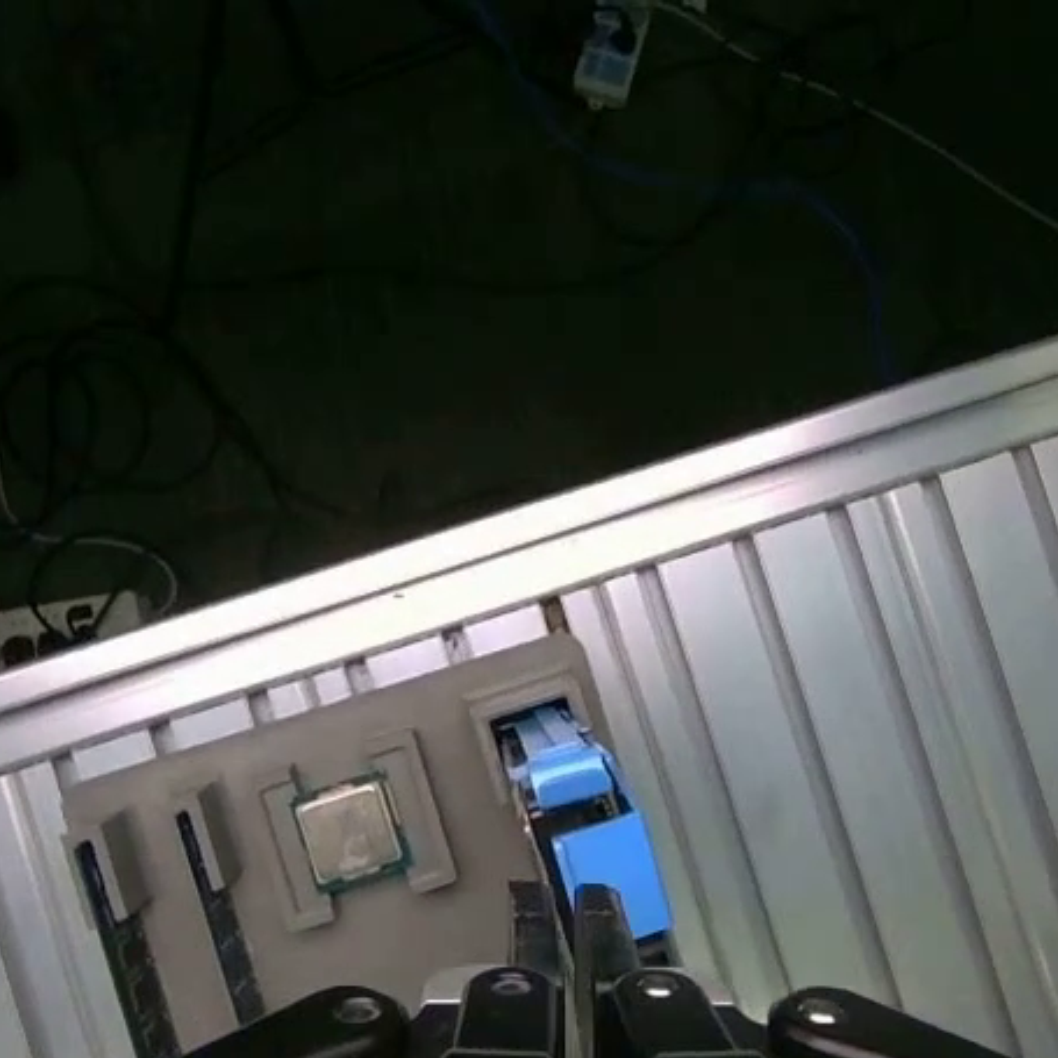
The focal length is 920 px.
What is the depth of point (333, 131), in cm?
119.4
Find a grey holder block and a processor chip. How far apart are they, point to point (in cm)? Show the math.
Grey holder block: pixel (394, 754), depth ≈ 34.2 cm
Processor chip: pixel (347, 824), depth ≈ 33.7 cm
Gap in the image plane ≈ 3.0 cm
Depth gap = 34.2 − 33.7 = 0.5 cm
Total distance = √(gap in the image plane² + depth gap²) = √(3.0² + 0.5²) = 3.0 cm
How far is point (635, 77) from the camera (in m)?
1.208
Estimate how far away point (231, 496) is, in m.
1.183
